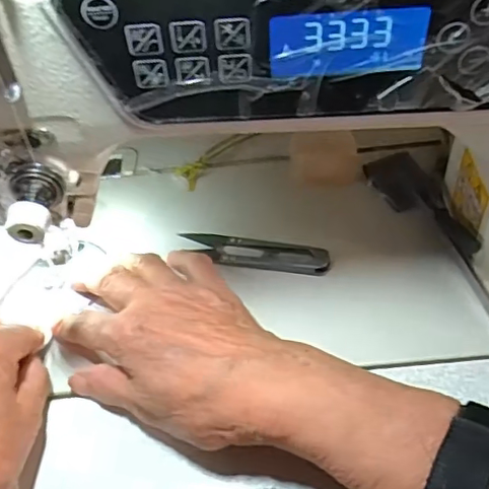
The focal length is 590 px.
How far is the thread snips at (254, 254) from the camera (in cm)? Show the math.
Edges: (180, 236), (329, 253)
Real span ≈ 9.6 cm
Apparent span = √((329 - 180)² + (253 - 236)²) = 150 px
Distance = focal length · real span / apparent span = 590 · 9.6 / 150 = 37.8 cm
